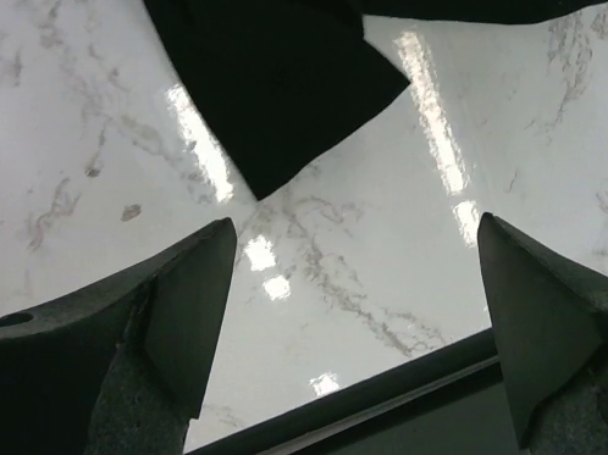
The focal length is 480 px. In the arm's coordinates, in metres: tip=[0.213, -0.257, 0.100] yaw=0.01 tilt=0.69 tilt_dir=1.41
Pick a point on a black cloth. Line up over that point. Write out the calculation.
Black cloth: pixel (256, 4)
Where the gripper would land: (331, 173)
Gap right in the image ≈ -0.031 m
Gap up in the image ≈ 0.076 m
Image right, in the arm's axes = (cos(yaw), sin(yaw)) = (cos(0.01), sin(0.01)) = (1.000, 0.010)
Image up, in the arm's axes = (-sin(yaw), cos(yaw)) = (-0.010, 1.000)
Move = gap right · image right + gap up · image up = -0.031 · (1.000, 0.010) + 0.076 · (-0.010, 1.000) = (-0.032, 0.076) m
New position = tip + move = (0.213, -0.257) + (-0.032, 0.076) = (0.181, -0.181) m
Distance to move = √((-0.032)² + 0.076²) = 0.082 m
Lined up to begin with (within 0.02 m)? 0.082 ≥ 0.02, so no
